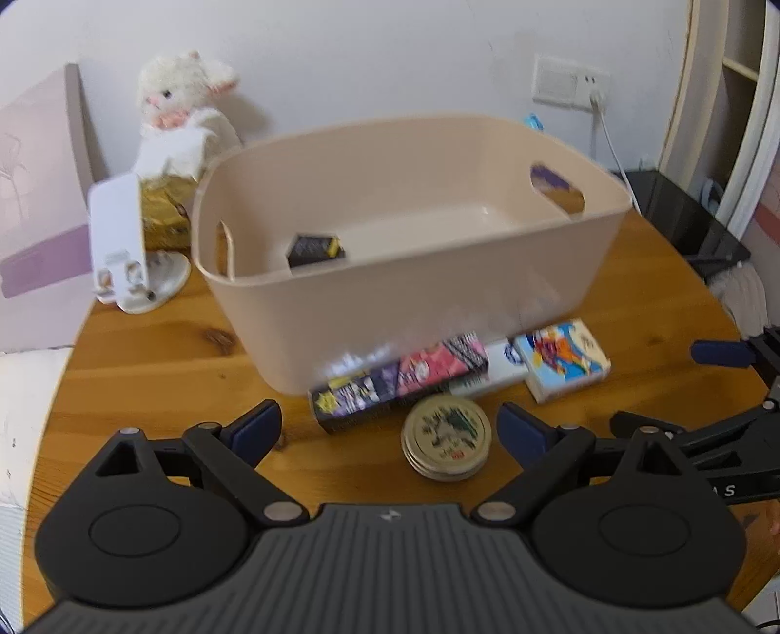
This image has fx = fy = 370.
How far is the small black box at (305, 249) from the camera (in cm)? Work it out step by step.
Actual size: about 4.6 cm
Opposite edges: (286, 254), (339, 242)
Apparent size = sqrt((339 - 286)^2 + (254 - 242)^2) = 54 px
Depth = focal length * actual size / apparent size = 370 * 4.6 / 54 = 31.5 cm
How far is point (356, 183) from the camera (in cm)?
33.0
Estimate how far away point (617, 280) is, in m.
0.323
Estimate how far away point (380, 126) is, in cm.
30.0
